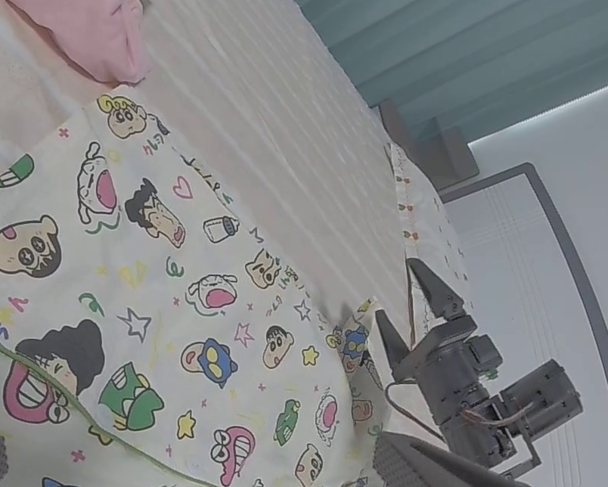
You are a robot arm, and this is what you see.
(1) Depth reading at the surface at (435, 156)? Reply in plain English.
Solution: Judging by eye, the surface at (435, 156) is 1754 millimeters from the camera.
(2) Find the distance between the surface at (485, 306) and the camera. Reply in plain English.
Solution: Judging by eye, the surface at (485, 306) is 1244 millimeters from the camera.
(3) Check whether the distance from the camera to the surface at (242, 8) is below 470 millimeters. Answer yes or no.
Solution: no
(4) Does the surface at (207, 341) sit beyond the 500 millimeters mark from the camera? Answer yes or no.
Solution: no
